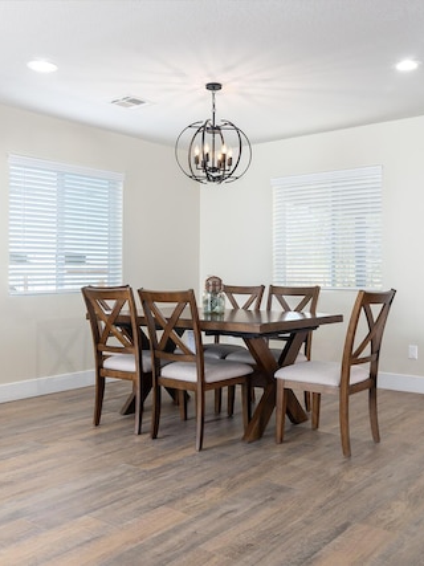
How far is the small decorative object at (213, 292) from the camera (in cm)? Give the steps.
Endpoints: (213, 275), (213, 314)
Physical size ≈ 27.4 cm
Size in pixels = 314 - 275 = 39 px
Focal length ≈ 550 px
Depth = focal length × physical size / size in pixels = 550 × 27.4 / 39 = 386.4 cm
